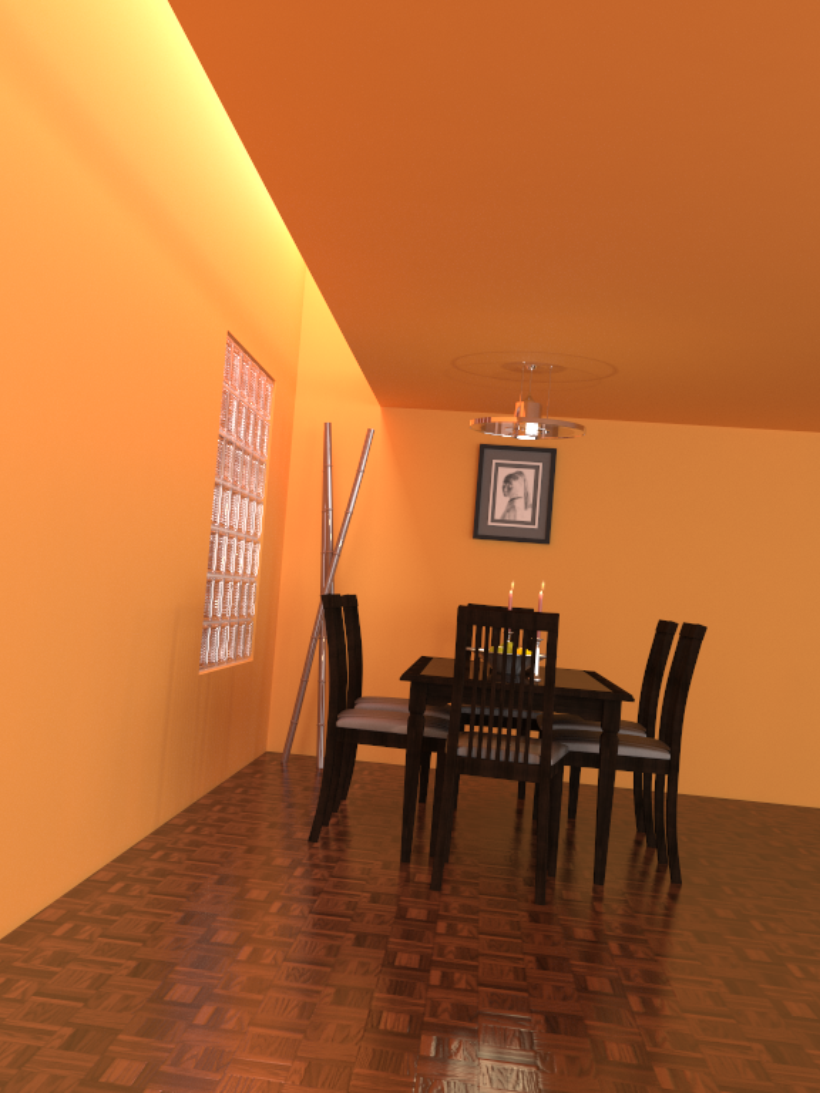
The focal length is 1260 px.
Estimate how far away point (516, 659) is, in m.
4.34
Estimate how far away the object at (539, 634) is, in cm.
410.8
